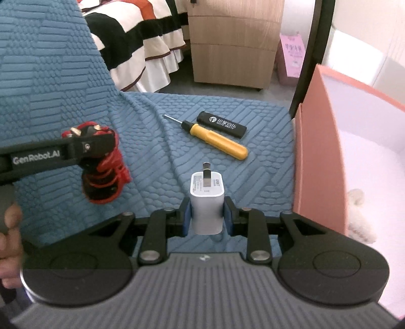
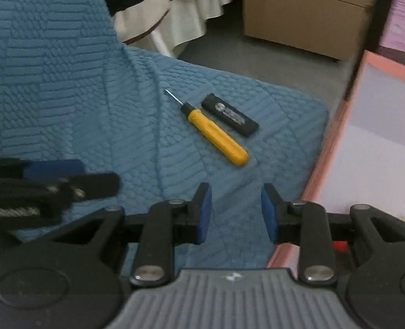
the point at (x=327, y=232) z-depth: 75 millimetres.
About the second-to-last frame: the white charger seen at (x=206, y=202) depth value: 117 millimetres.
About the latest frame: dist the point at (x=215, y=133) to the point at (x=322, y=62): 850 millimetres.
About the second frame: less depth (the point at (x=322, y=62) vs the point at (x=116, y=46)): The point at (x=116, y=46).
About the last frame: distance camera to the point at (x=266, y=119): 355 millimetres.
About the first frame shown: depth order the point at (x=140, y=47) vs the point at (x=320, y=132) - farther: The point at (x=140, y=47).
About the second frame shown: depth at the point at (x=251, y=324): 47 millimetres.
